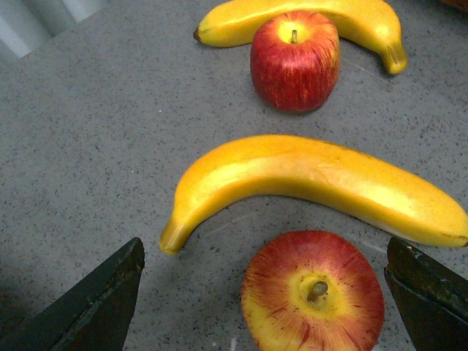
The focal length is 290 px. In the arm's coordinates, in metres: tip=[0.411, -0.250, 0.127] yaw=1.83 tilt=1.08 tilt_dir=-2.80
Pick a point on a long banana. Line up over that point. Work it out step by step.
Long banana: at (338, 177)
Where the gripper would land: (264, 270)
Gap right in the picture ≈ 0.047 m
Gap up in the picture ≈ 0.059 m
Picture right, in the arm's axes = (cos(yaw), sin(yaw)) = (cos(1.83), sin(1.83)) = (-0.256, 0.967)
Picture up, in the arm's axes = (-sin(yaw), cos(yaw)) = (-0.967, -0.256)
Move = gap right × picture right + gap up × picture up = 0.047 × (-0.256, 0.967) + 0.059 × (-0.967, -0.256) = (-0.069, 0.030) m
Goal = tip + move = (0.411, -0.250) + (-0.069, 0.030) = (0.342, -0.220) m
Length of the move = √((-0.069)² + 0.030²) = 0.075 m
Lined up to begin with (within 0.02 m)? 0.075 ≥ 0.02, so no
